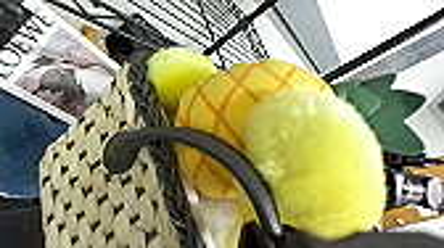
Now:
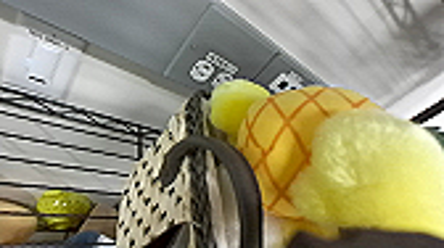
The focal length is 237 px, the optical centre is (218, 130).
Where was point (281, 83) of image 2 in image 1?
out of view
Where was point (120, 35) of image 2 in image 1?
out of view
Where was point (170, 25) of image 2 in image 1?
out of view
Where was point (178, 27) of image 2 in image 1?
out of view
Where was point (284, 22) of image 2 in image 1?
out of view
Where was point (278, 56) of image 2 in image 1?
out of view
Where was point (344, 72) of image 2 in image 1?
out of view
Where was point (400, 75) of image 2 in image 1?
out of view
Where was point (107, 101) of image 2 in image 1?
out of view
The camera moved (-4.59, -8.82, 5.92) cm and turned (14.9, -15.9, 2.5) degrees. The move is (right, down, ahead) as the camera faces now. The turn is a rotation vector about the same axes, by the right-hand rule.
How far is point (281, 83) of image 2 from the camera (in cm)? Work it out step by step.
Match in image 1: out of view, so can't triangulate
Depth by eye ≈ 41.0 cm
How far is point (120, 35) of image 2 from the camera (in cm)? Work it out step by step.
Match in image 1: out of view, so can't triangulate
Depth by eye ≈ 29.8 cm
